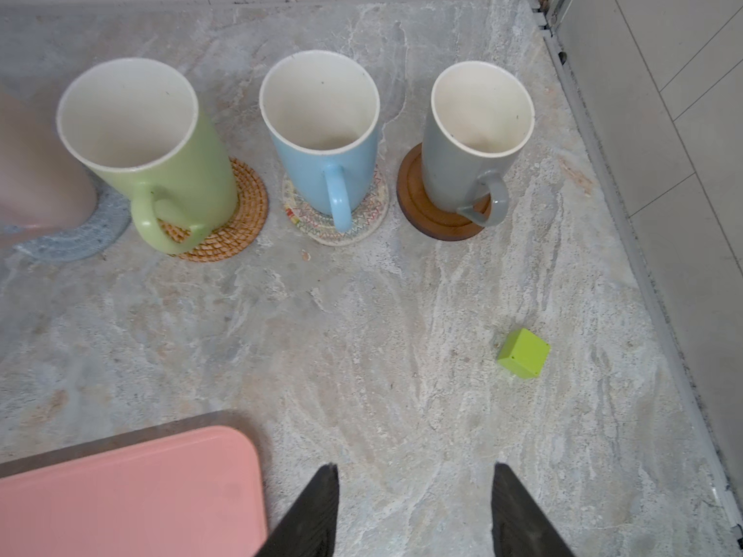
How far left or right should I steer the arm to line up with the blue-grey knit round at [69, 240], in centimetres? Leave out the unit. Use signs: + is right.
-30.2
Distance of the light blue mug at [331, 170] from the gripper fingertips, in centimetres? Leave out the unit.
19.4
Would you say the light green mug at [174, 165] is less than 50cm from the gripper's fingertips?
yes
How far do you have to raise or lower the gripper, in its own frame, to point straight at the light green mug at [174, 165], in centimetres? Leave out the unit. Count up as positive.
6.2
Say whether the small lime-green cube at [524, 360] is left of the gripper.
no
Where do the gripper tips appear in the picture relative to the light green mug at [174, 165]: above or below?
below
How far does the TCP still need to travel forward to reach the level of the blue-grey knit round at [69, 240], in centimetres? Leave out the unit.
21.2
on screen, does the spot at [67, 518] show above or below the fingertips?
below
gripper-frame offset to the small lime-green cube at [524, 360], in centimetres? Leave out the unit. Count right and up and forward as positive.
[9.7, -8.8, 16.8]
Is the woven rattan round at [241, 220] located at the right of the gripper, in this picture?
no
